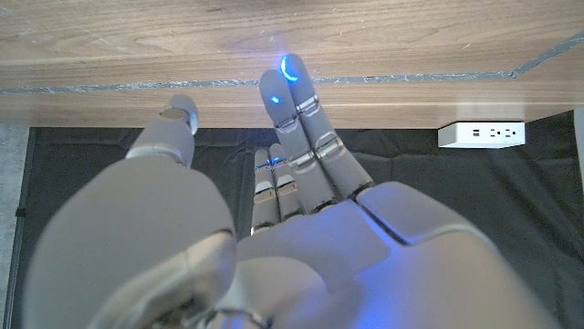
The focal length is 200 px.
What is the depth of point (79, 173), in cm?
65.5
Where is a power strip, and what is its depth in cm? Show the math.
Location: (463, 135)
Edges: (481, 122), (481, 147)
Apparent size = 147 - 122 = 25 px
True size: about 5.4 cm
Distance = focal length * true size / apparent size = 200 * 5.4 / 25 = 43.2 cm
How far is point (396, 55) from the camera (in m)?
0.239
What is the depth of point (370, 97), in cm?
35.2
